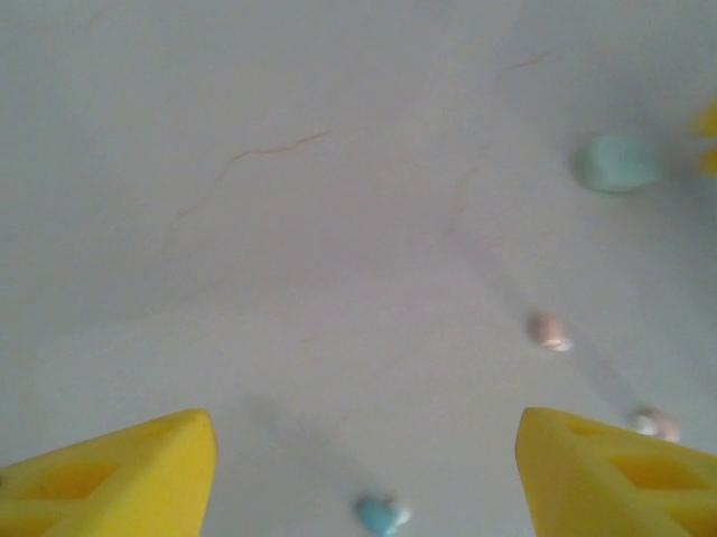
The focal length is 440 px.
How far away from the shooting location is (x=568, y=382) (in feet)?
0.969

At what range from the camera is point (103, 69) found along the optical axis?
0.287 meters

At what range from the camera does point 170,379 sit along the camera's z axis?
0.788 feet

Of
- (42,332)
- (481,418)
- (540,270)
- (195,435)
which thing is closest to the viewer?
(195,435)

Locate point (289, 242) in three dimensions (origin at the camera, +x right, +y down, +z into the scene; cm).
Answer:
(-4.5, -1.5, 28.0)

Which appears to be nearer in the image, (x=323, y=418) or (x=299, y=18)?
(x=323, y=418)

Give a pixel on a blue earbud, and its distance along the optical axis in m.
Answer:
[381,515], 0.234 m

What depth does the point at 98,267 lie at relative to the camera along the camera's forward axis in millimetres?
249

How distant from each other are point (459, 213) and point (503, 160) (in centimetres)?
6.4

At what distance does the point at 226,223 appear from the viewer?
275 millimetres

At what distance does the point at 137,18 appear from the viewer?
304 millimetres

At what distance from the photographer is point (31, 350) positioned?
229 mm

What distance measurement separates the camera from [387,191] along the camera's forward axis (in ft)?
1.012

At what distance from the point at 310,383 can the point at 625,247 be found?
266 millimetres

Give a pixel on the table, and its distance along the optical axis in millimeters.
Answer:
[279, 223], 283 millimeters

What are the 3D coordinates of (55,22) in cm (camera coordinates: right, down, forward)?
(-20.1, -16.1, 28.9)

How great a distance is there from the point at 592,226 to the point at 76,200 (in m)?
0.358

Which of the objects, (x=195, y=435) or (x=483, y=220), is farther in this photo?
(x=483, y=220)

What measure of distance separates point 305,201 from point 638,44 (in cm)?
37.9
